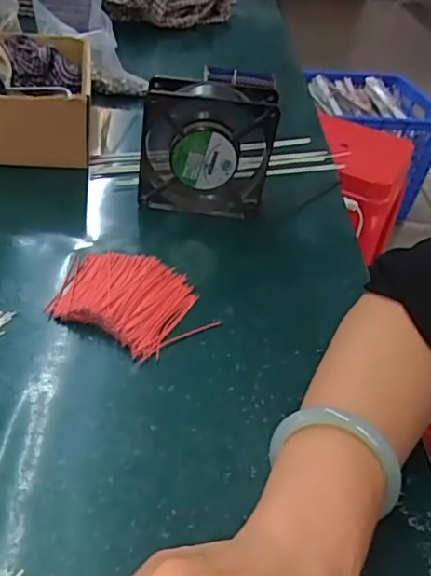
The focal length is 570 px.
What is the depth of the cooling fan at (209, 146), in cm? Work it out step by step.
Endpoints: (140, 146), (273, 146)
Real size ≈ 12.6 cm
Size in the image = 273 - 140 = 133 px
Depth = focal length × real size / size in the image = 570 × 12.6 / 133 = 54.0 cm
